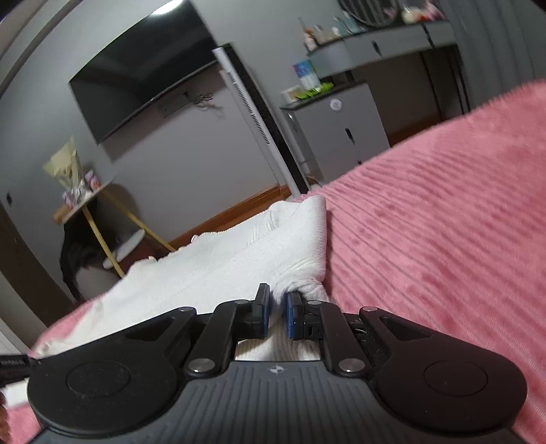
**Give me the range from the camera to point x=183, y=39. In centimeters, please.**
That's 110 cm.

**From the camera, how far is point x=204, y=197? In centimeters, please.**
Roughly 171 cm.

**Estimate depth: point x=434, y=100. In centimeters, please.**
Maybe 146 cm.

